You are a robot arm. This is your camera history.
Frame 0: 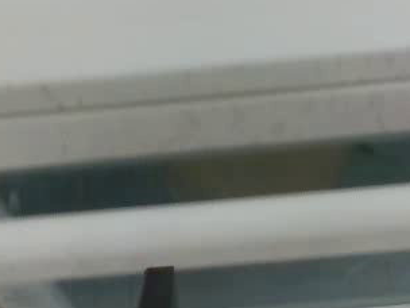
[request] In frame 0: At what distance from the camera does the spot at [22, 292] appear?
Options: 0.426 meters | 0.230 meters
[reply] 0.426 meters
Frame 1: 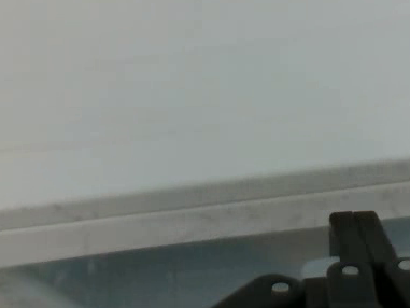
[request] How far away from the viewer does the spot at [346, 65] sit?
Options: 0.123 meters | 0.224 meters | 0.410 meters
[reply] 0.224 meters
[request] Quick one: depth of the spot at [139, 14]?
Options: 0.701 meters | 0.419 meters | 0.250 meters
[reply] 0.250 meters
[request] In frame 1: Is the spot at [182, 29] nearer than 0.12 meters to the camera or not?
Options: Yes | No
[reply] No
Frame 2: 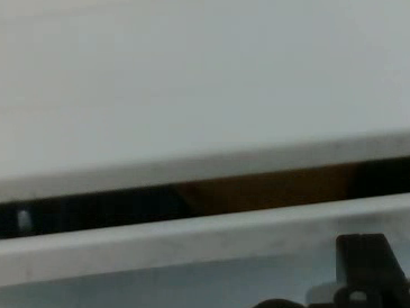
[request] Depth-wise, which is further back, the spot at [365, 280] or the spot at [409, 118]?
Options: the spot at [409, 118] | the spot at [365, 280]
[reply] the spot at [409, 118]
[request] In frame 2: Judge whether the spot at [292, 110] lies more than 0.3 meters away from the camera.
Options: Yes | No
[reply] No
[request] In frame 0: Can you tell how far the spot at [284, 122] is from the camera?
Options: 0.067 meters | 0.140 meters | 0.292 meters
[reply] 0.292 meters
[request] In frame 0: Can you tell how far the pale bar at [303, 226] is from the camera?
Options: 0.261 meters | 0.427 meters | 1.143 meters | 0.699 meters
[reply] 0.261 meters
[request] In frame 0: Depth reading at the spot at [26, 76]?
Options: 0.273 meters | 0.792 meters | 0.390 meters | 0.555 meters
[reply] 0.273 meters
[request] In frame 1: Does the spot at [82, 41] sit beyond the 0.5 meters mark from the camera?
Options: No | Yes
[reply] No
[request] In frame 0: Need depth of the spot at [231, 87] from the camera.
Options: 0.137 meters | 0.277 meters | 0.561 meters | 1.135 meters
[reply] 0.277 meters
